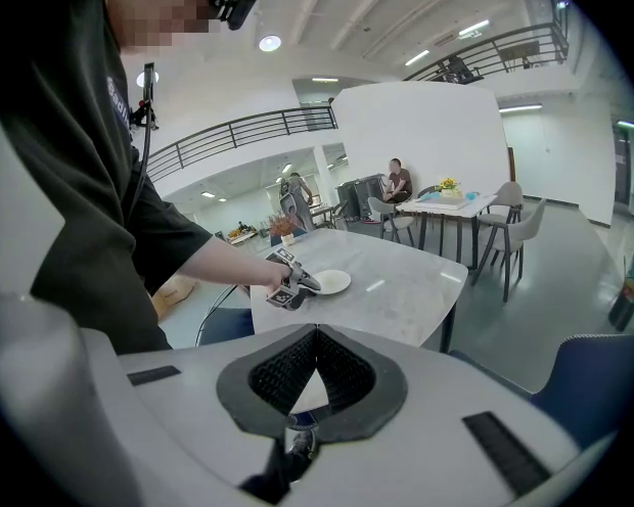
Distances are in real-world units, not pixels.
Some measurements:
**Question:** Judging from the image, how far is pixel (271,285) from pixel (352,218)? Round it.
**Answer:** approximately 387 cm

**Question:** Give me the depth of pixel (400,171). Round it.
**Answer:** approximately 248 cm

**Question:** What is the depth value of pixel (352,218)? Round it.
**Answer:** approximately 395 cm

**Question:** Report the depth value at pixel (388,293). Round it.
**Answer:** approximately 41 cm

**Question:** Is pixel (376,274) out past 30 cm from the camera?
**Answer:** yes

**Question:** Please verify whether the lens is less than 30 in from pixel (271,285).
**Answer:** yes

